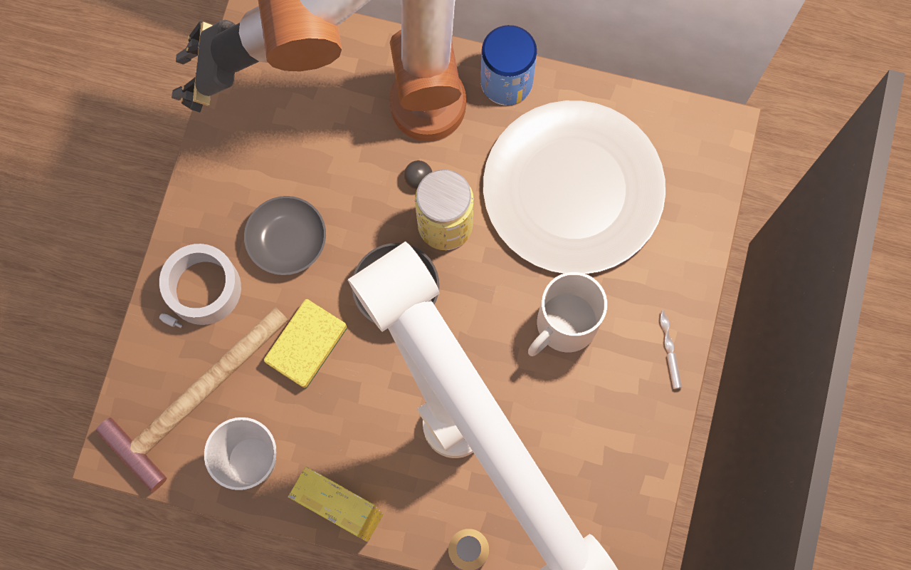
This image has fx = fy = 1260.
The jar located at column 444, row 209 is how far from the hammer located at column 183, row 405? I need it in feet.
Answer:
1.4
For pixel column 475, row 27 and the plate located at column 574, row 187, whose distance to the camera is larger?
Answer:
pixel column 475, row 27
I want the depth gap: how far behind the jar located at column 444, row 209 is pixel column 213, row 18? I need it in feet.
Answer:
2.9
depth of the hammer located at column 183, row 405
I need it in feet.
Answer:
5.4
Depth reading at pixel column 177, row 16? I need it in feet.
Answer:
8.2
